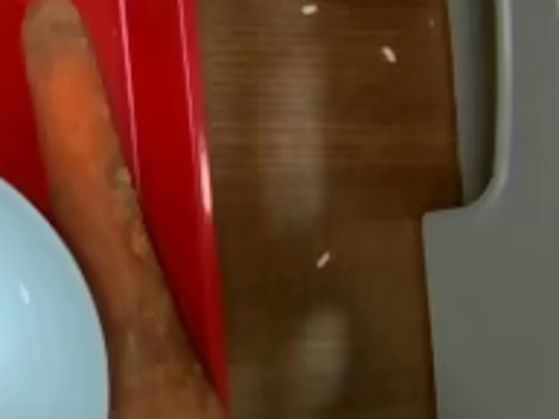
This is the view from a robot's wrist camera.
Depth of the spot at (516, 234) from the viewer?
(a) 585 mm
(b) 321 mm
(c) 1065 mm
b

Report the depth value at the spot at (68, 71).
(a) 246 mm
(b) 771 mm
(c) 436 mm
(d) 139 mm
a

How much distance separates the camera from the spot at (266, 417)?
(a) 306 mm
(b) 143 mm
a

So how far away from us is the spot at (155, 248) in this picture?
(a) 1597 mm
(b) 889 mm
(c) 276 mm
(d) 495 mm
c

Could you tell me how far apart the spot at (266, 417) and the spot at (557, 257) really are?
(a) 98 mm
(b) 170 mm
a

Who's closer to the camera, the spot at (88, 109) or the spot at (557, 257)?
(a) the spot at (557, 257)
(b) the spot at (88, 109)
b

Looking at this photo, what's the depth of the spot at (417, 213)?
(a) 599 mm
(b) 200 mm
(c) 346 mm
c

